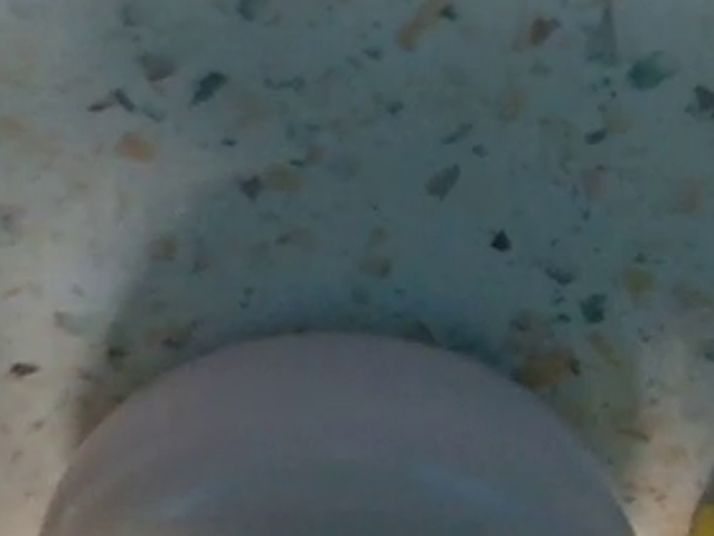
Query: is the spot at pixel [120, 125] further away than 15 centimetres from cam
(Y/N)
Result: N
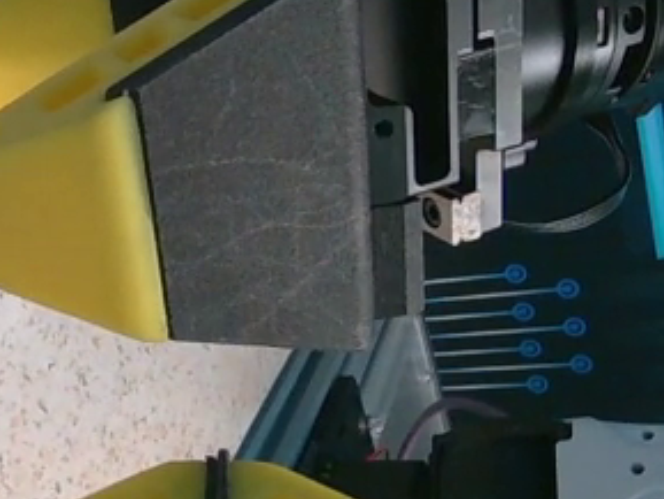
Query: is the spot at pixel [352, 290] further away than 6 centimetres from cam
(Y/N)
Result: Y
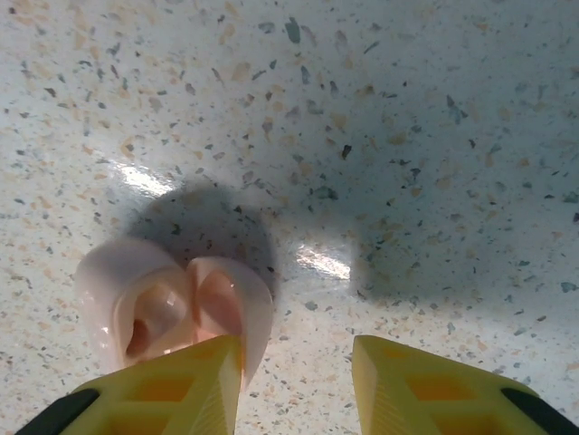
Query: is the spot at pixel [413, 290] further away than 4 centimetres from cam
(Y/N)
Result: Y
